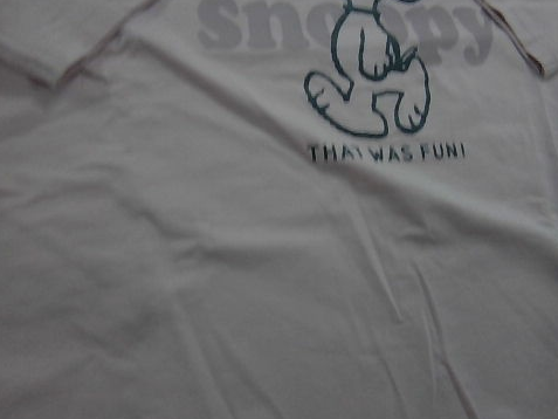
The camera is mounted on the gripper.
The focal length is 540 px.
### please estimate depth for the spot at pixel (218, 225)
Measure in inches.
12

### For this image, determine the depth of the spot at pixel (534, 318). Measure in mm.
339

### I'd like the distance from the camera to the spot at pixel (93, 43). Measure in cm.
29

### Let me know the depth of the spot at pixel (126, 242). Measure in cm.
28

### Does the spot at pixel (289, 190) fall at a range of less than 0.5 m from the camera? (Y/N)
Y

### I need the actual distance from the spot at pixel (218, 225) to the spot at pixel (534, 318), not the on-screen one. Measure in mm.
207

